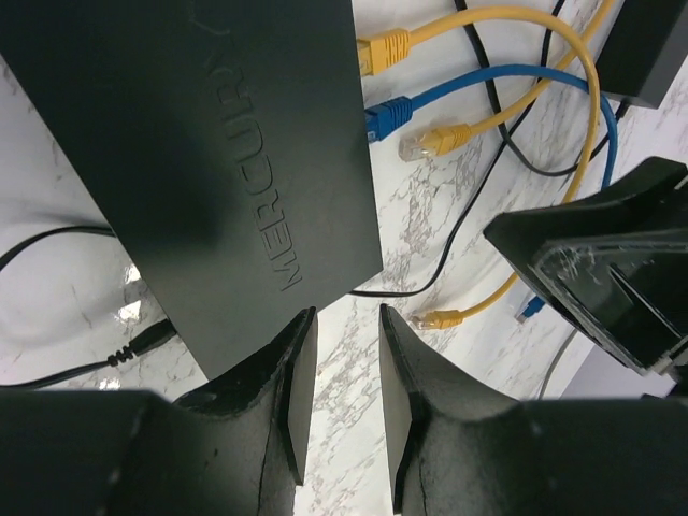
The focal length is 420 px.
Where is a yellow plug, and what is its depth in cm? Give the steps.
Location: (381, 51)
Edges: (379, 34), (388, 67)
Span in the image = √((388 − 379)² + (67 − 34)²) = 34 px
True span ≈ 1.3 cm
Distance = focal length × true span ÷ span in the image = 420 × 1.3 ÷ 34 = 16.1 cm
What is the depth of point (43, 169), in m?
0.13
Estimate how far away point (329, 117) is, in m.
0.16
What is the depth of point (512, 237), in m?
0.20
